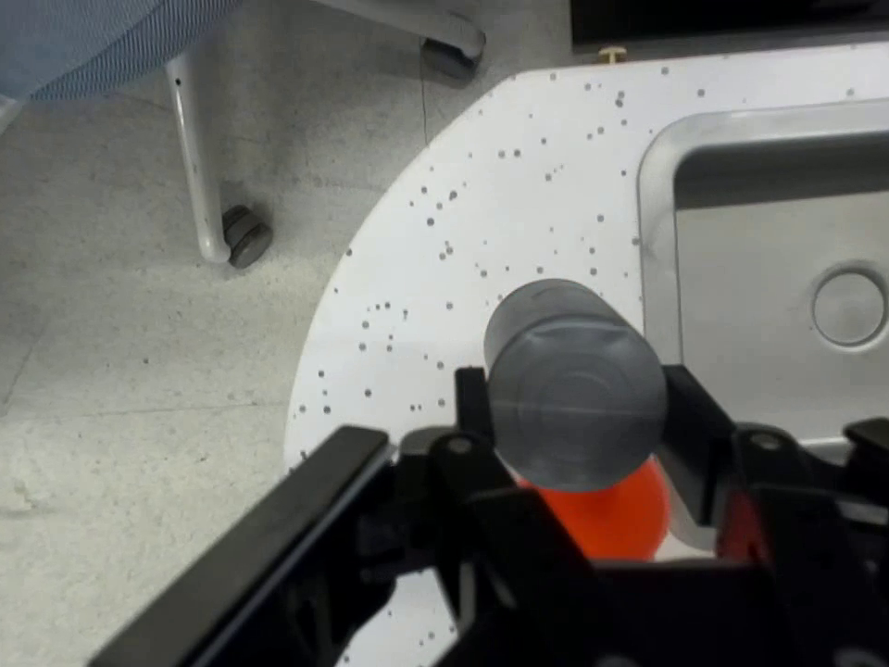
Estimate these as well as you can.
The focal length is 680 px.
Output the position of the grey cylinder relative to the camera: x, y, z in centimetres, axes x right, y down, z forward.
(2.6, 1.2, 15.5)
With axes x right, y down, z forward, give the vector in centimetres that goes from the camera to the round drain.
(19.8, -1.3, 35.0)
